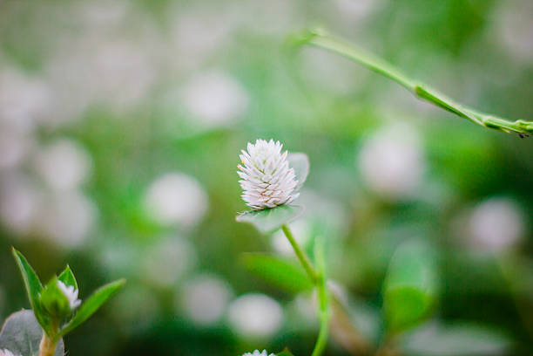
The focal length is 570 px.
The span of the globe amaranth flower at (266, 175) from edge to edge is two centimetres.
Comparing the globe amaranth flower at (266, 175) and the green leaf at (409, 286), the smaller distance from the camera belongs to the globe amaranth flower.
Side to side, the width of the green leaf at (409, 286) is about two centimetres.
